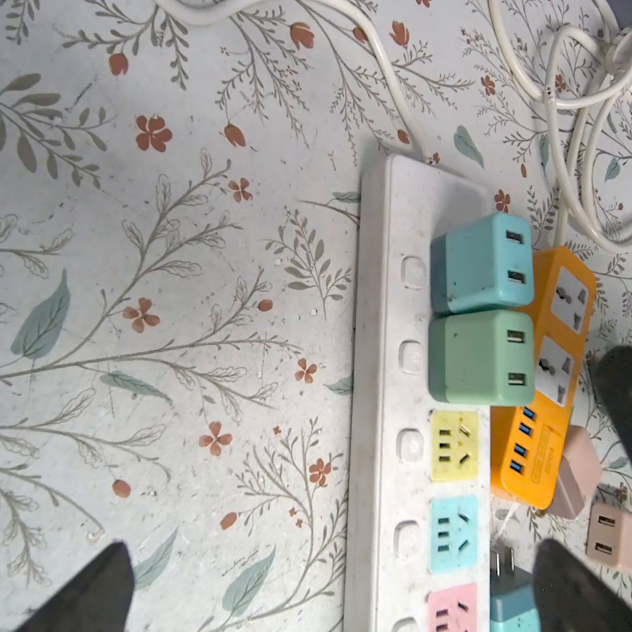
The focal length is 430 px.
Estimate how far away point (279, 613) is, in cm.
20.8
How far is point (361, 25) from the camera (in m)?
0.260
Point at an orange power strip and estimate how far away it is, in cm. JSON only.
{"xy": [529, 430], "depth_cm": 26.5}
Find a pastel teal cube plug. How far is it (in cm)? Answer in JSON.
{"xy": [482, 348], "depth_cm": 19.5}
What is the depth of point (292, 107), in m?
0.236
